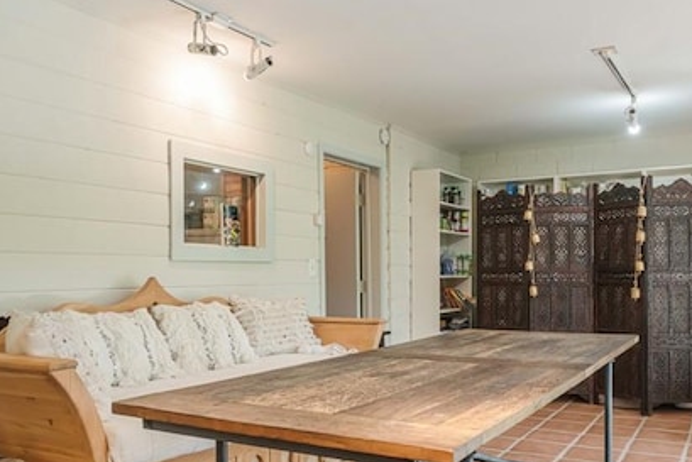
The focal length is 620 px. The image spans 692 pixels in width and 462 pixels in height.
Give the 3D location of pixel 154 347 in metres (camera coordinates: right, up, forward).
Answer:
(-0.93, -0.58, 3.04)

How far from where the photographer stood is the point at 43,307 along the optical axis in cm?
305

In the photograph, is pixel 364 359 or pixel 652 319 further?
pixel 652 319

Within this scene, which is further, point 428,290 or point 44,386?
point 428,290

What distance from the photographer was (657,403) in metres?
5.00

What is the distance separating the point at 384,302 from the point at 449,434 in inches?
178

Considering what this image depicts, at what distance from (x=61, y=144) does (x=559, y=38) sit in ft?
9.29

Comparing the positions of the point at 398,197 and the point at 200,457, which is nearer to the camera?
the point at 200,457

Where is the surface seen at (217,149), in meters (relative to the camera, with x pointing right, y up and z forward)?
(-0.84, 0.52, 4.16)

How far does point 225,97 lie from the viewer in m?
4.26

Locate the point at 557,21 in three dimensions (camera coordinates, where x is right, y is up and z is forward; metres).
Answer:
(1.18, 1.16, 3.47)

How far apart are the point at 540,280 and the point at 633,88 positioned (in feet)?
6.13

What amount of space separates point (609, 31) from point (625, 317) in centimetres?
269

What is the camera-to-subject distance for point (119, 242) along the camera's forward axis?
3467 mm

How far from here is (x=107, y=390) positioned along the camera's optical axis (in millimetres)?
2547

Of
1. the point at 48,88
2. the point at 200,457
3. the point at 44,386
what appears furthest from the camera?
the point at 48,88

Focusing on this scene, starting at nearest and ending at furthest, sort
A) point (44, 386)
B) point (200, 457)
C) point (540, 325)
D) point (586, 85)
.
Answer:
point (44, 386)
point (200, 457)
point (586, 85)
point (540, 325)

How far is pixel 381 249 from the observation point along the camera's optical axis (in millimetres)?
5803

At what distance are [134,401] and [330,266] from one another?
15.3ft

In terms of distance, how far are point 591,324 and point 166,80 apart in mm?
4115

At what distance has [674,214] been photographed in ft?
16.8

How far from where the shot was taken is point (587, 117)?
18.6ft

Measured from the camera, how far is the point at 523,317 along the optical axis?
18.9ft
